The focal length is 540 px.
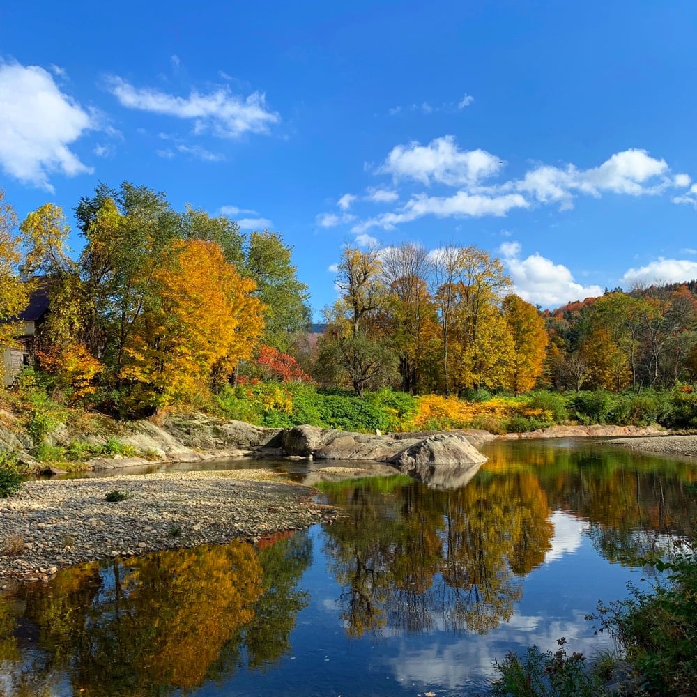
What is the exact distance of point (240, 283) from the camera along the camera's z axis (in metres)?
35.4

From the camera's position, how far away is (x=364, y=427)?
39.7 metres

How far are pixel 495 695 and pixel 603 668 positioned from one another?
51.6 inches

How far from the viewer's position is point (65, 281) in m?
29.2

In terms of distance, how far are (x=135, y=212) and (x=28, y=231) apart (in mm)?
6459

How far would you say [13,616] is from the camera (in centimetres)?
785

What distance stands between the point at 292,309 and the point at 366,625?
38051 millimetres

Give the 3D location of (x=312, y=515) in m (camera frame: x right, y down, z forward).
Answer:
(-1.01, 4.70, 15.12)

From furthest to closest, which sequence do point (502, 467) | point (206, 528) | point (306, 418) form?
point (306, 418) > point (502, 467) > point (206, 528)

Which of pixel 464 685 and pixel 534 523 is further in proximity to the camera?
pixel 534 523

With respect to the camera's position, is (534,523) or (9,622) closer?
(9,622)

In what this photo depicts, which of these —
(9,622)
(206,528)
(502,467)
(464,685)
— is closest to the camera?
(464,685)

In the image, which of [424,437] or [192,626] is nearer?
[192,626]

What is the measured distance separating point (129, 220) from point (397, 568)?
26652 millimetres

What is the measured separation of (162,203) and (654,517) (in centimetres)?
3023

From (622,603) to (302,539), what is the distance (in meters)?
6.85

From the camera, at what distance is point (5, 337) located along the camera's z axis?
24266mm

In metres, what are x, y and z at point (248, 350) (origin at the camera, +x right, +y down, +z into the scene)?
(-6.41, 0.16, 34.38)

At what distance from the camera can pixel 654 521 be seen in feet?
47.7

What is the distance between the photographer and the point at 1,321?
2872cm

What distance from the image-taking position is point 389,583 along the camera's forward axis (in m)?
9.91

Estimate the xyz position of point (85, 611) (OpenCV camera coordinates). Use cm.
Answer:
(-398, 398, 812)

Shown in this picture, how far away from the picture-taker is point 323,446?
104ft
